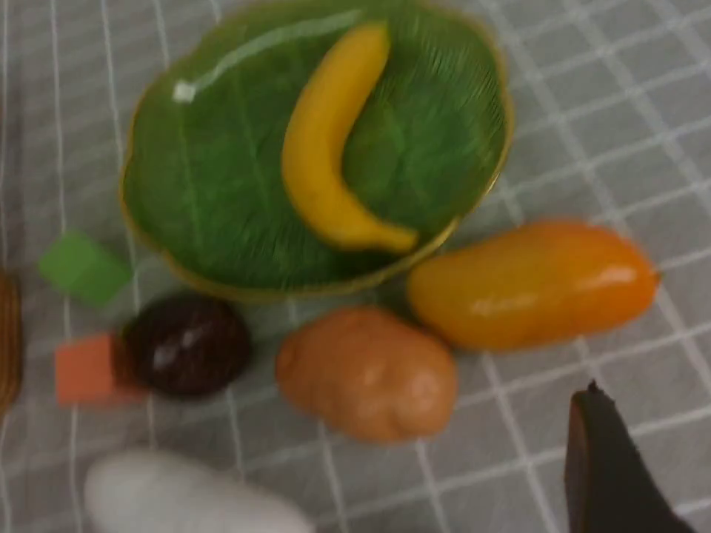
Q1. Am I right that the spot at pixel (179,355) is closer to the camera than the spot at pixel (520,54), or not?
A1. yes

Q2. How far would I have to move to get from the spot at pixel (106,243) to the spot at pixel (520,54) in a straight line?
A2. 29.7 centimetres

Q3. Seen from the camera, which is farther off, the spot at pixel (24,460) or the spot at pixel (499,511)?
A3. the spot at pixel (24,460)

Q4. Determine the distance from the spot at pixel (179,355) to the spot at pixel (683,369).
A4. 24.9 centimetres

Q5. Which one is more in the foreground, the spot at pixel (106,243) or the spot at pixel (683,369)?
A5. the spot at pixel (683,369)

